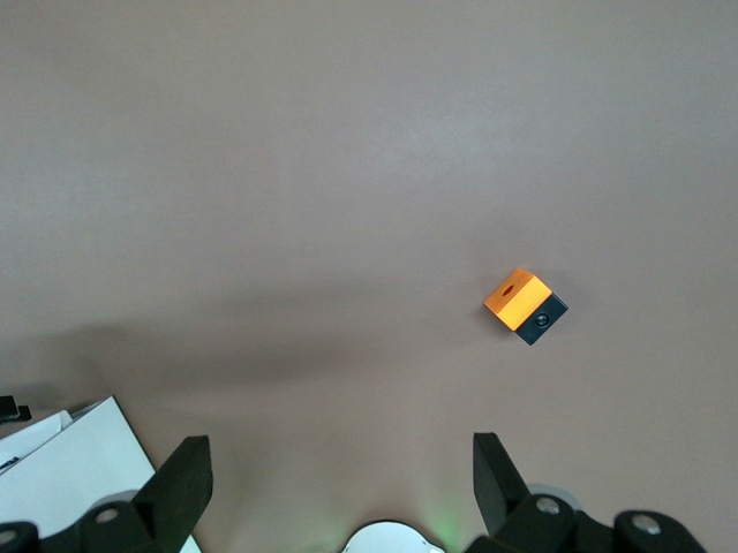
In camera coordinates, the orange cube at column 524, row 307 has a depth of 0.58 m.
In camera coordinates, point column 156, row 168 has a depth of 0.63 m.
In camera coordinates, point column 82, row 175 has a depth of 0.63 m.
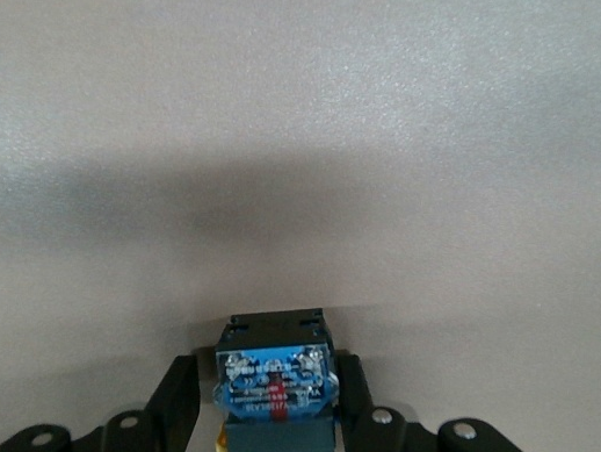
In camera coordinates, the button at column 272, row 381 has a depth of 0.12 m.
In camera coordinates, point column 542, row 149 has a depth of 0.14 m.
In camera coordinates, point column 0, row 227 has a depth of 0.15 m.
